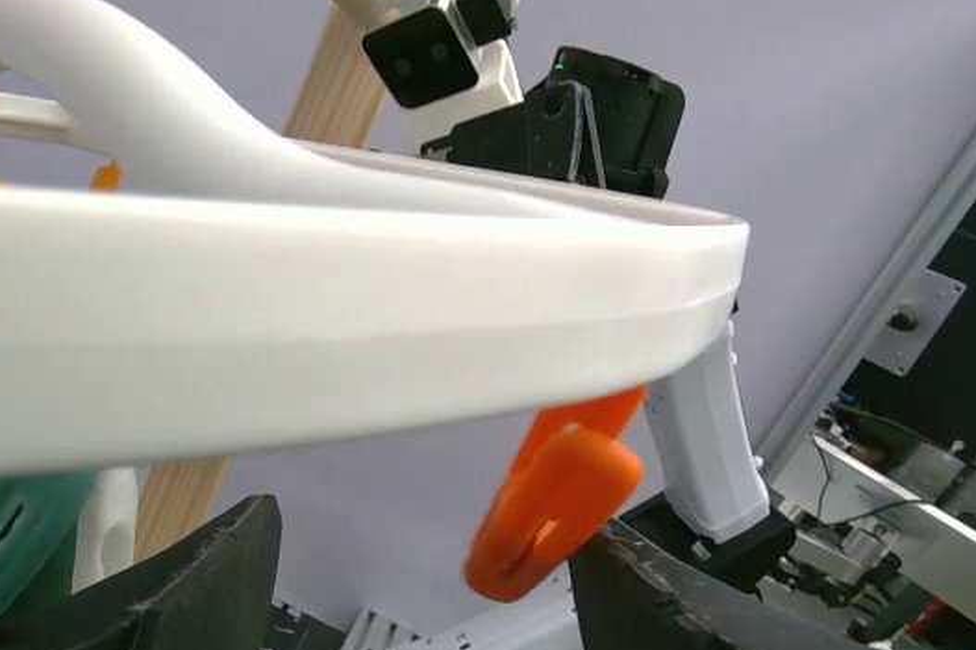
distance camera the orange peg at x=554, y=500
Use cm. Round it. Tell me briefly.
Its depth is about 12 cm.
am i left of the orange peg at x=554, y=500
yep
